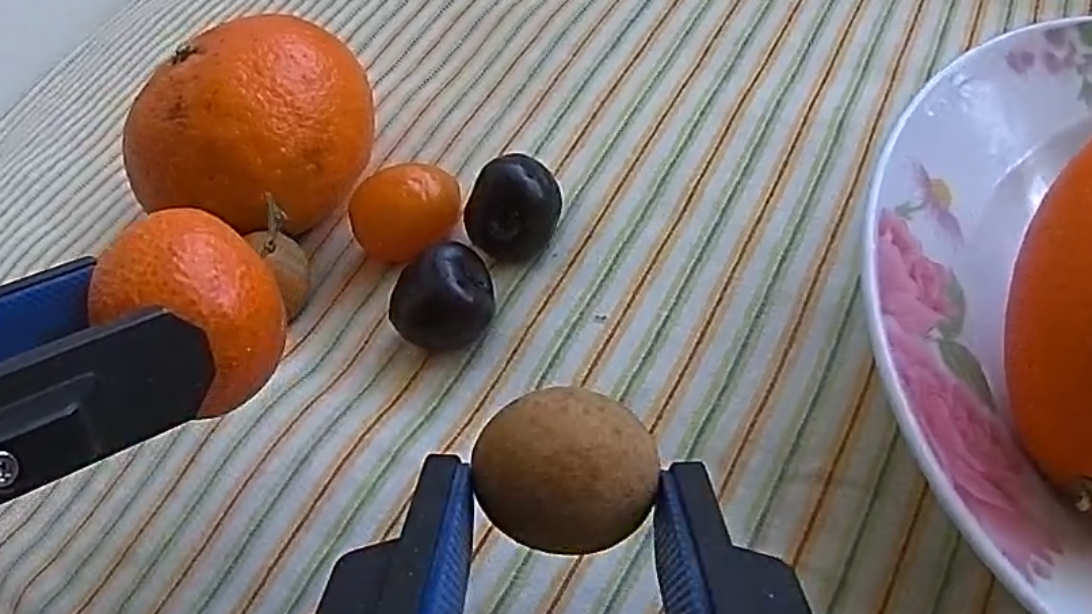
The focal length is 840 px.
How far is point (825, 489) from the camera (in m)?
0.15
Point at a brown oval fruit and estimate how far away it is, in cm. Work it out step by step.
Pixel: (567, 472)
Opposite edges: (472, 470), (659, 470)
Apparent size = 659 - 472 = 187 px
True size ≈ 2.7 cm
Depth = focal length × true size / apparent size = 840 × 2.7 / 187 = 12.1 cm
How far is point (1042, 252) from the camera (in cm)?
11.9
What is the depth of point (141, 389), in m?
0.11
